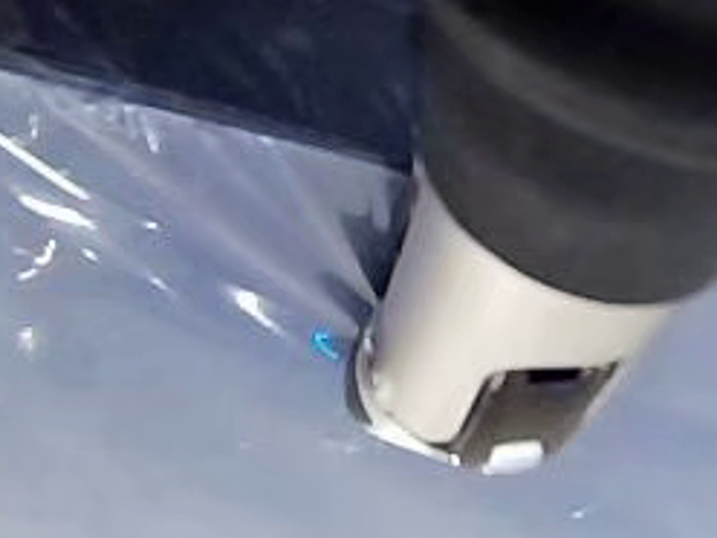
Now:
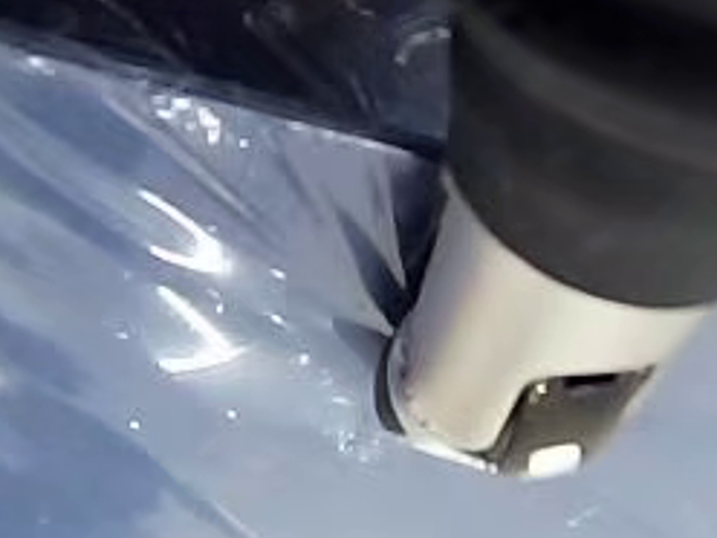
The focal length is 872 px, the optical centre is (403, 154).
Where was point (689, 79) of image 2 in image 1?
on the gripper
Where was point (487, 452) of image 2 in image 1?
on the gripper
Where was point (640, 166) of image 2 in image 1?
on the gripper
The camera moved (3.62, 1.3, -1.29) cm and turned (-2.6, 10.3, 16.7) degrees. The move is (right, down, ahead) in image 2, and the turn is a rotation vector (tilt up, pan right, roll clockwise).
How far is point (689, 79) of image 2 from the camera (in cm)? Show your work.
Same point in image 1: it moves with the camera, so can't triangulate
Depth by eye: about 5.8 cm
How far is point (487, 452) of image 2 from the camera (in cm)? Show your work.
Same point in image 1: it moves with the camera, so can't triangulate
Depth by eye: about 9.8 cm
